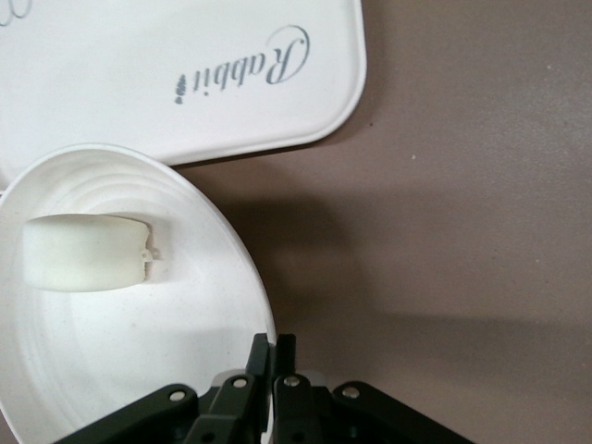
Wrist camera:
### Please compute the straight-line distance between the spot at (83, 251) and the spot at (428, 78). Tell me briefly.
I get 7.3 inches.

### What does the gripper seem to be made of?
Black plastic or metal

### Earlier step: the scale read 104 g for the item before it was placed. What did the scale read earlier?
The scale read 104 g.

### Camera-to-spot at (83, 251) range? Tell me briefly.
Close to 6.8 inches.

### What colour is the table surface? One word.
Brown

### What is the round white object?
A plate or shallow bowl

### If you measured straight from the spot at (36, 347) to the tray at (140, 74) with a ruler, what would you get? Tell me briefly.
~7.5 inches

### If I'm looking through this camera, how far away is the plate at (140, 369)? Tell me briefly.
8.4 inches or so.

